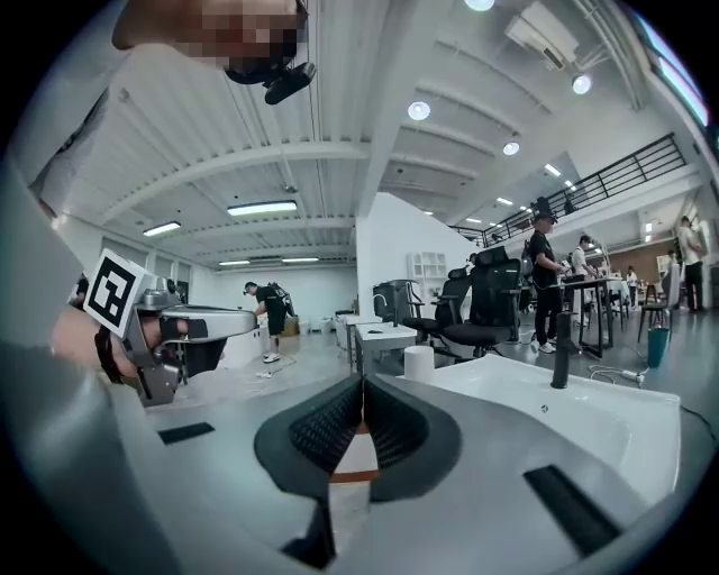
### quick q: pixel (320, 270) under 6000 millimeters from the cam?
Yes.

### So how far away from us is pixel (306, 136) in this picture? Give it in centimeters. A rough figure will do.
147

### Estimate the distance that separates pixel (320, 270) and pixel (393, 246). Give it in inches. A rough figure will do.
95

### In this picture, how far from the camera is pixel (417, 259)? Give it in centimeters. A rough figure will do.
368

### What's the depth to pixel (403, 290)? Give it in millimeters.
2523

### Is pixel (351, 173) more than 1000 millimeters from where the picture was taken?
Yes.

